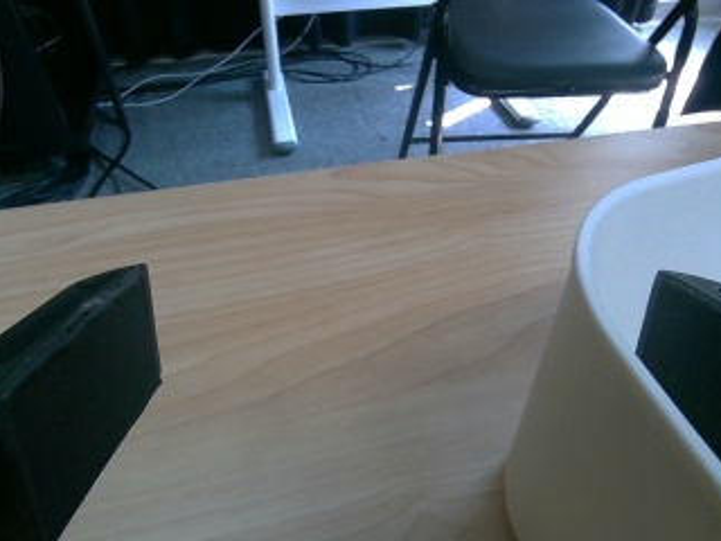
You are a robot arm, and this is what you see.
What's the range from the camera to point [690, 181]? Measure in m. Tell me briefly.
The depth is 0.108 m.
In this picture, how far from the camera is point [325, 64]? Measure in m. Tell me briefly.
Close to 1.814 m.
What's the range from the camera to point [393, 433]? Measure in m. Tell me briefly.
The camera is 0.164 m from point [393, 433].
